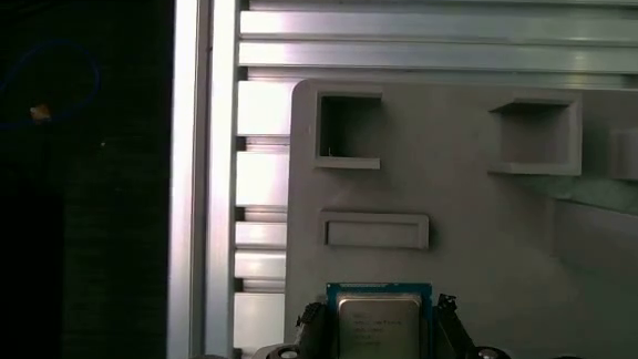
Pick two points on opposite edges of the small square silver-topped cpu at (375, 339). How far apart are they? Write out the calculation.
Real size: about 2.8 cm
Edges: (338, 339), (420, 339)
Size in the image = 420 - 338 = 82 px
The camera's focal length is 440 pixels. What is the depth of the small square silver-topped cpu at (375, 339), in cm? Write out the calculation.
Distance = focal length * real size / size in the image = 440 * 2.8 / 82 = 15.0 cm
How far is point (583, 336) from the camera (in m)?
0.240
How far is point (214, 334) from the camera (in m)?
0.249
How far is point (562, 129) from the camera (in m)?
0.211
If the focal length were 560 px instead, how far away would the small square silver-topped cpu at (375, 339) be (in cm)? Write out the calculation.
Distance = focal length * real size / size in the image = 560 * 2.8 / 82 = 19.1 cm
